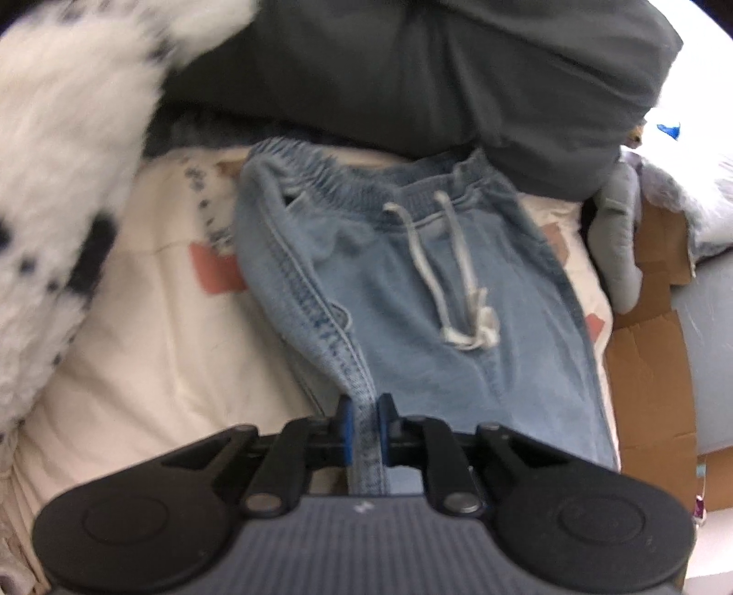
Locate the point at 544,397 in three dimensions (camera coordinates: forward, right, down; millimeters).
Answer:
(379, 220, 115)

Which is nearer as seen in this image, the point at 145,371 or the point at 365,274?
the point at 145,371

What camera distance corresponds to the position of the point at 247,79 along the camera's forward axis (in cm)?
21.6

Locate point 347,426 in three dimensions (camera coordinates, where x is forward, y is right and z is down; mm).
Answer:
(102, -7, 37)

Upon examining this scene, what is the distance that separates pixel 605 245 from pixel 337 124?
48.4cm

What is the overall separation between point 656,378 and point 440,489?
87.1 cm

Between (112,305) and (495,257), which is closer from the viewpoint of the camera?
(112,305)

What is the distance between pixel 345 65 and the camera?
23.5 centimetres

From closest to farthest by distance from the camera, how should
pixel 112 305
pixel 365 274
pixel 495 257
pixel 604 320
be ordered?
pixel 112 305
pixel 365 274
pixel 495 257
pixel 604 320

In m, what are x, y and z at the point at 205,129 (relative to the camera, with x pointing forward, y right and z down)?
(0.250, -0.149, -0.161)

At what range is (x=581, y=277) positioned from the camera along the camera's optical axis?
0.469 m

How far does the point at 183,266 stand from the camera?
0.210m

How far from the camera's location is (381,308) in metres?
0.287

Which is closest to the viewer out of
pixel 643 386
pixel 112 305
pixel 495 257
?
pixel 112 305

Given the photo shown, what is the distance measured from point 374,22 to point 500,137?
215 millimetres

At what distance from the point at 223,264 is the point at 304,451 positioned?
0.180m

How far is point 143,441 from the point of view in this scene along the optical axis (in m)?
0.162

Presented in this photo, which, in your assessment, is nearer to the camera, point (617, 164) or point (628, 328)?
point (617, 164)

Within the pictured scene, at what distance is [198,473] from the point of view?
0.200 ft

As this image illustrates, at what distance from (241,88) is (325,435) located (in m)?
0.270

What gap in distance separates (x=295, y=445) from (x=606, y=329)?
1.920ft

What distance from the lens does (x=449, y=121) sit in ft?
1.063

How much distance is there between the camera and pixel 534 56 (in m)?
0.254
